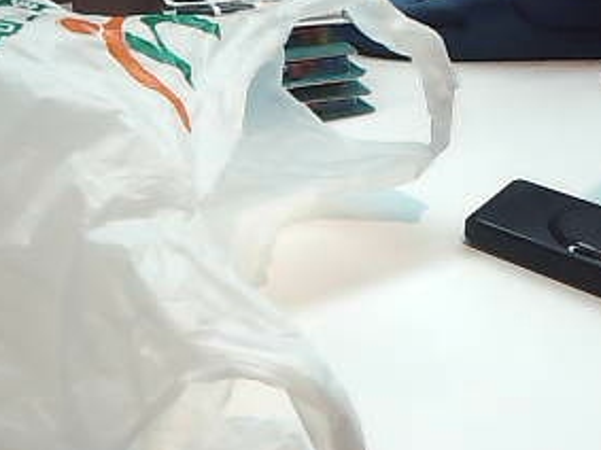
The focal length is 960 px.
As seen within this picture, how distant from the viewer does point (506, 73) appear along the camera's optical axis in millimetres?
819

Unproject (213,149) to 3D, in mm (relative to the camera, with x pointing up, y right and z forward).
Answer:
(30, -34, 376)

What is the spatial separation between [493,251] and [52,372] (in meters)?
0.310

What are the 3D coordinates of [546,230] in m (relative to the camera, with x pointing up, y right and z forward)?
(-0.002, 0.141, 0.565)

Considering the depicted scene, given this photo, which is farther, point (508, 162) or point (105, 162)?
point (508, 162)

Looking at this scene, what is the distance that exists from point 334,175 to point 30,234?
0.294m

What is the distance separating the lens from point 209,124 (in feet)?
1.269

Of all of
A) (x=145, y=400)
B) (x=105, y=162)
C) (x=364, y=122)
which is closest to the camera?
(x=145, y=400)

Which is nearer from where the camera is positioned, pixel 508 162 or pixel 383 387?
pixel 383 387

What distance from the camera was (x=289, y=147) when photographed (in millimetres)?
618

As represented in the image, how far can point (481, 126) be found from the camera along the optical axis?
2.387ft

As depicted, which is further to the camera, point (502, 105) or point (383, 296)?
point (502, 105)

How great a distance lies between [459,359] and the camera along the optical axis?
490mm

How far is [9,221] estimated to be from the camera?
340 mm

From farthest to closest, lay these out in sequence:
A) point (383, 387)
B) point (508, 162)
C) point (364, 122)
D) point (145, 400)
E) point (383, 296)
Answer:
point (364, 122)
point (508, 162)
point (383, 296)
point (383, 387)
point (145, 400)

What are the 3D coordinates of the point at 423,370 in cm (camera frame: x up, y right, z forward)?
(-7.0, 6.0, 48.2)

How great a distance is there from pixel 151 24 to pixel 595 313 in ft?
0.930

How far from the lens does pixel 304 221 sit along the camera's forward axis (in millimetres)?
596

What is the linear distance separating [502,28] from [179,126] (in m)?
0.520

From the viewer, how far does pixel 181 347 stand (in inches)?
11.90

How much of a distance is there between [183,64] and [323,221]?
210 millimetres

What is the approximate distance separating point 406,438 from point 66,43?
0.227 metres

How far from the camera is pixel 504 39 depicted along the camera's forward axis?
2.729 ft
